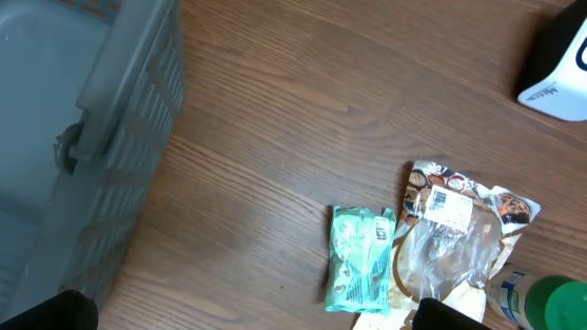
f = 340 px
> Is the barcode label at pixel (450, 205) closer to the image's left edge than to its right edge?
No.
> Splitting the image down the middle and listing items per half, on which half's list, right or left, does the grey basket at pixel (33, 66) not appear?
Right.
